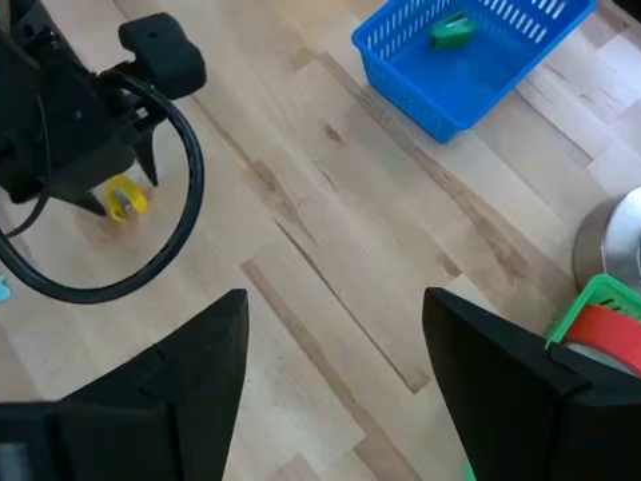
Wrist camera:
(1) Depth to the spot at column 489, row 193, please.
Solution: 35.4 cm.
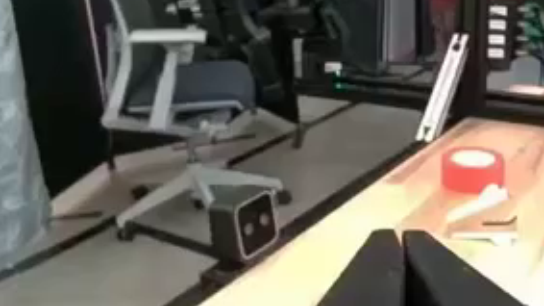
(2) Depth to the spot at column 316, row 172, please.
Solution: 291.0 cm.
